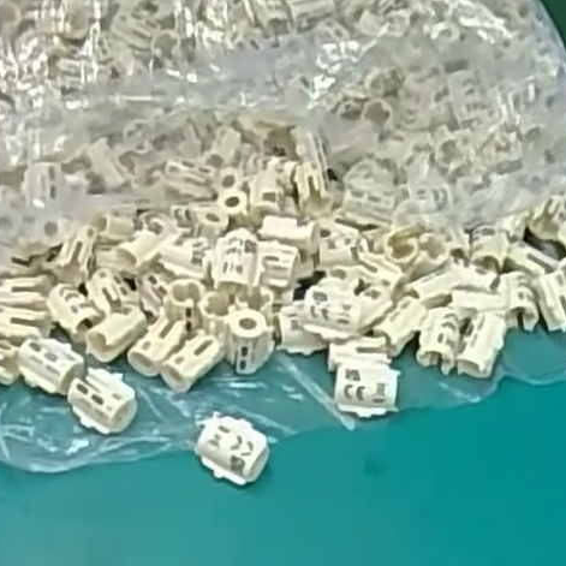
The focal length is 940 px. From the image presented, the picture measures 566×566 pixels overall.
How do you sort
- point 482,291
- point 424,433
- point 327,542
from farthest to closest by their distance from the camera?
point 482,291
point 424,433
point 327,542

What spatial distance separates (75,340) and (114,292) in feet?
0.083

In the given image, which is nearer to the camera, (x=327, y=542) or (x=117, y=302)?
(x=327, y=542)

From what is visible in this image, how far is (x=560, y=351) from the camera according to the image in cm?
37.5

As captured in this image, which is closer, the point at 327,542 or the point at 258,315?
the point at 327,542

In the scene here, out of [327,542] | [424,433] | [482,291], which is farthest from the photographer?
[482,291]

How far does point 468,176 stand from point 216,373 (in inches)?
5.90

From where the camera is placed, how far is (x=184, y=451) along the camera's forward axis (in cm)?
32.5

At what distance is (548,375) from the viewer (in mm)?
367

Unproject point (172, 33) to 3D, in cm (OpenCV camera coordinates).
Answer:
(-5.1, -11.5, 42.7)

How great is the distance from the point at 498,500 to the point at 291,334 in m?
0.096

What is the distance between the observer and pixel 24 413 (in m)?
0.334

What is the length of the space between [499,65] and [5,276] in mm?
242

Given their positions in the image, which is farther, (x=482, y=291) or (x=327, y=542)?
(x=482, y=291)

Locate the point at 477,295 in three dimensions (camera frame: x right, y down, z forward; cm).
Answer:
(7.7, 0.5, 37.6)

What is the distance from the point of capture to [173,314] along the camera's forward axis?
355mm

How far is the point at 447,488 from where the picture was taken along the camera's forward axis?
32.2 centimetres

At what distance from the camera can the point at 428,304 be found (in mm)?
369

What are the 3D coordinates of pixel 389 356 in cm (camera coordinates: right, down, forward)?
(4.1, 2.8, 36.0)

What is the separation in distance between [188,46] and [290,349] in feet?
0.508

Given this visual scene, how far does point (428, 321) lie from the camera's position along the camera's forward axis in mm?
364

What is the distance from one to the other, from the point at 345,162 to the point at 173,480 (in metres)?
0.170

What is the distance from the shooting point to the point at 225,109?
423 millimetres
